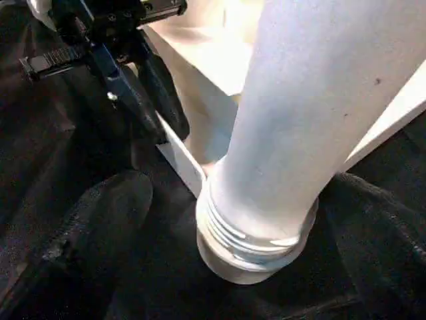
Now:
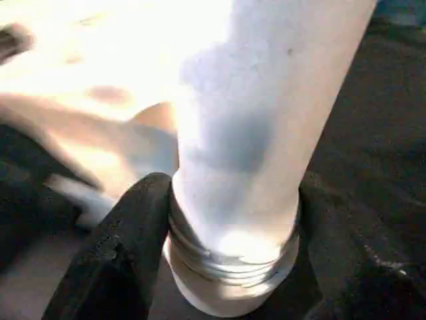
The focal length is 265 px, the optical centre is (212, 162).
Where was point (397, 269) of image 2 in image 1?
on the gripper
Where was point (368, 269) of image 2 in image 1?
on the gripper
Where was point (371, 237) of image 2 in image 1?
on the gripper
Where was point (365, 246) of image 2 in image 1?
on the gripper
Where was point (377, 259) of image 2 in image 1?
on the gripper
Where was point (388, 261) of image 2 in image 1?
on the gripper
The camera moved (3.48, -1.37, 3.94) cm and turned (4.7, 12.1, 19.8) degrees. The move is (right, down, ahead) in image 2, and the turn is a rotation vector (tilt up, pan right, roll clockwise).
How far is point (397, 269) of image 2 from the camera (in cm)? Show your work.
Match in image 1: it moves with the camera, so can't triangulate
Depth ~ 6.0 cm
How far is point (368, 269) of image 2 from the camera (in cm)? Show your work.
Match in image 1: it moves with the camera, so can't triangulate
Depth ~ 6.5 cm
